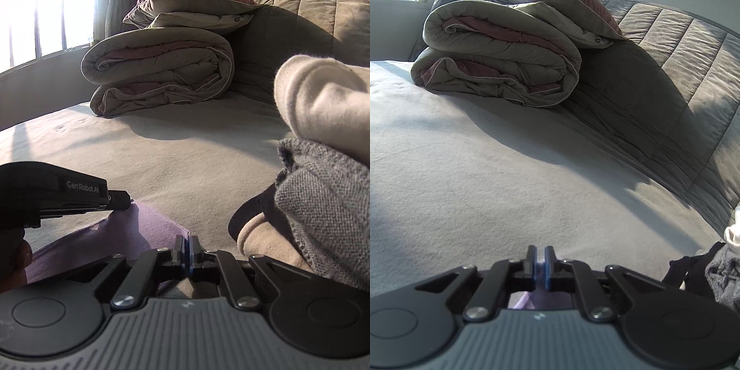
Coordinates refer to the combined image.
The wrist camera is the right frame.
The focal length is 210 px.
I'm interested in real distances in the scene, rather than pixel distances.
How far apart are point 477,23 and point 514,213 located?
492mm

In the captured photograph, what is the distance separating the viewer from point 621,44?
0.648m

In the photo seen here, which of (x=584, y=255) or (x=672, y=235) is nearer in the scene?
(x=584, y=255)

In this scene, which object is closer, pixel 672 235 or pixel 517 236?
pixel 517 236

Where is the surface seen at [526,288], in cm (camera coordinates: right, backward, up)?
(-1.3, -9.1, -4.8)

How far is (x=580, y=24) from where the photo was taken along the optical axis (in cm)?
56.8

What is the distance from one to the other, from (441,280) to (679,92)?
2.293 feet

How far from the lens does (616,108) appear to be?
637 millimetres

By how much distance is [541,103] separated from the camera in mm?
603

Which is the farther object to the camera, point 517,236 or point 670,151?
point 670,151

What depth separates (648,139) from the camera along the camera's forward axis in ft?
1.863

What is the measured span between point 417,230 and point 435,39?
1.559 ft

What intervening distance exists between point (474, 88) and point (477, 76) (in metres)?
0.035

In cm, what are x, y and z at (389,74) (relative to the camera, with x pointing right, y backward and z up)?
(-47.5, -42.0, 34.3)

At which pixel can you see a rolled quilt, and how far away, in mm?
(499, 57), 480 mm

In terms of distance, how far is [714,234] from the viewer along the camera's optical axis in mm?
377

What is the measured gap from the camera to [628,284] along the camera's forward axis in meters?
0.073

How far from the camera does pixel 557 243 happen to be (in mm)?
181
